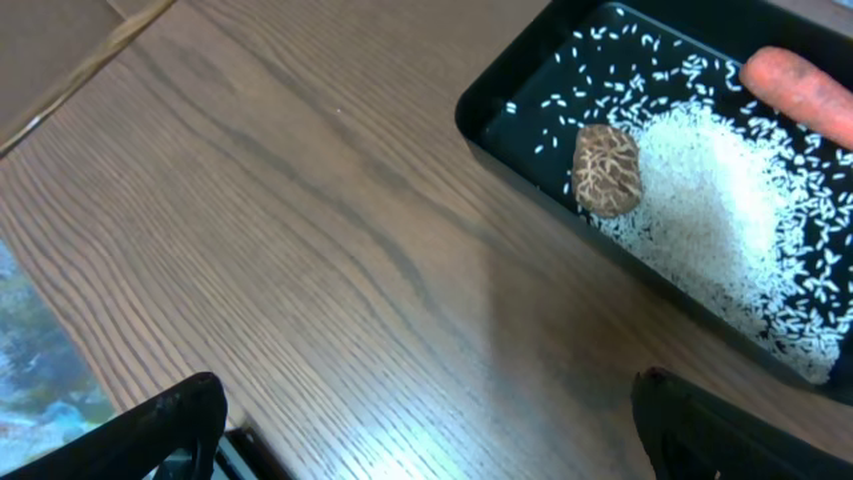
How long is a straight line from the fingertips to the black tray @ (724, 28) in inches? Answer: My estimate: 12.9 in.
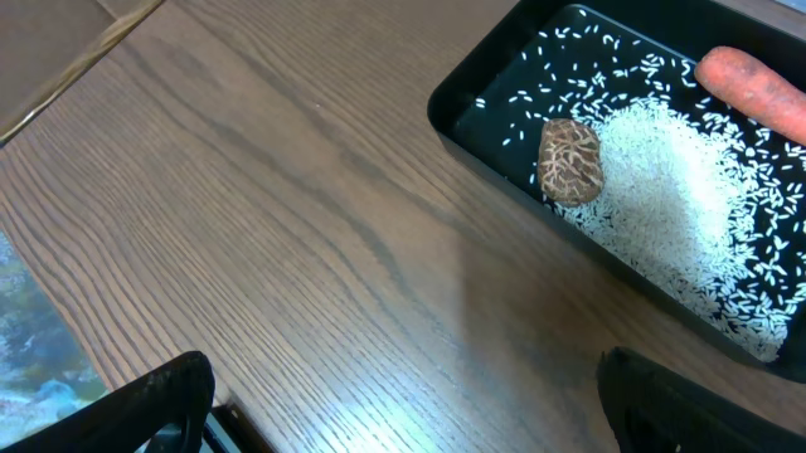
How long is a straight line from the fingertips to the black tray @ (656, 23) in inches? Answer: My estimate: 13.0 in.
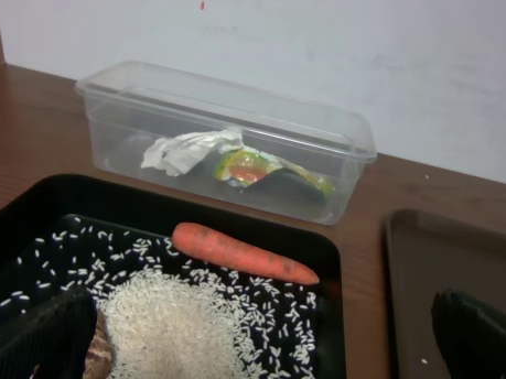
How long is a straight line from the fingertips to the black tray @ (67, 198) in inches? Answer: My estimate: 11.7 in.
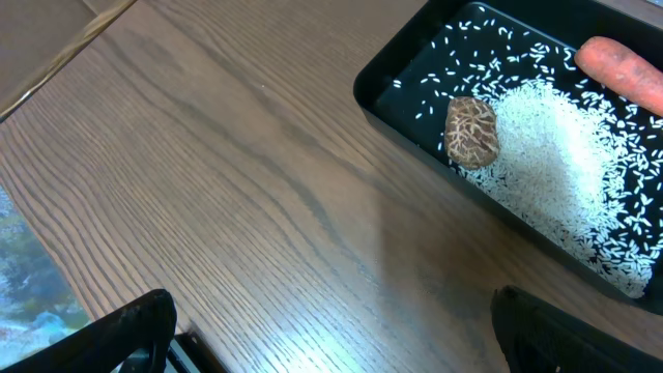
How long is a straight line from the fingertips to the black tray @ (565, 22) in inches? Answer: My estimate: 12.9 in.
